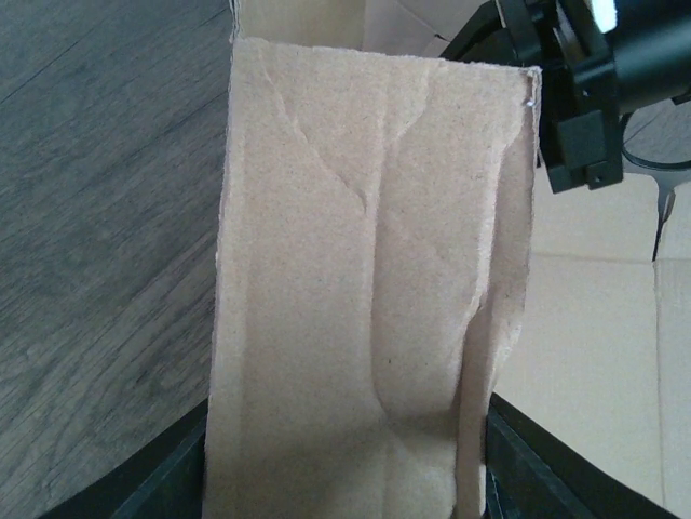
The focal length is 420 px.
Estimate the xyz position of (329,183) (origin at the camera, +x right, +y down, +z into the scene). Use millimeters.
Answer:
(-4, -14, 76)

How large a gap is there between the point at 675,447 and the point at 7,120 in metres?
0.471

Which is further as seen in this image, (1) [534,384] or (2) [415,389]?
(1) [534,384]

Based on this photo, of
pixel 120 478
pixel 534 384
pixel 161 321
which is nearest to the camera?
pixel 120 478

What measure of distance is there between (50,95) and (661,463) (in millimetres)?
454

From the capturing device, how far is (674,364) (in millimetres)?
286

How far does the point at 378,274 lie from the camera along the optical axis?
0.078 meters

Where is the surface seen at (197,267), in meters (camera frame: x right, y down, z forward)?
(-0.091, 0.003, 0.253)

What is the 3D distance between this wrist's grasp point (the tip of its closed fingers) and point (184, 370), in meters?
0.182

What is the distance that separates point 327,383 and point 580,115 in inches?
5.48

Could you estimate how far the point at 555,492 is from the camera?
6.0cm

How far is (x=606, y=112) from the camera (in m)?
0.151

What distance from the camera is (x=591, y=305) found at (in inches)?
11.13

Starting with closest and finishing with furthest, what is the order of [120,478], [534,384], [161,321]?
[120,478] → [161,321] → [534,384]

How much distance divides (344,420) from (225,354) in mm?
25

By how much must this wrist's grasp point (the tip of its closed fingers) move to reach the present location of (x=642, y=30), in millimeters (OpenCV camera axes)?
(106, -119, 58)

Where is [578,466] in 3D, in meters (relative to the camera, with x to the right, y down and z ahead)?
(0.034, 0.030, 0.062)

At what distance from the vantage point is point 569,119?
6.12 inches

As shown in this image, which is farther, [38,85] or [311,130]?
[38,85]

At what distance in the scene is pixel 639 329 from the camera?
0.286m

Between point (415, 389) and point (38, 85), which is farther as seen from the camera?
point (38, 85)

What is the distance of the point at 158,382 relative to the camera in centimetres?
24.3

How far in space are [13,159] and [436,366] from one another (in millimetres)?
282

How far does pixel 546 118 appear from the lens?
16.9cm

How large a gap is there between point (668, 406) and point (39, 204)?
0.421 meters

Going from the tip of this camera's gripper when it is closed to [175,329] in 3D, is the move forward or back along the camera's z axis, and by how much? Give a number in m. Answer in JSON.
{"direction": "forward", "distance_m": 0.152}

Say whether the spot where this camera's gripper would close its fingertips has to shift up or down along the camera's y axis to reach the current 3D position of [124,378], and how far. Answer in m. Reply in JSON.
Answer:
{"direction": "down", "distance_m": 0.032}
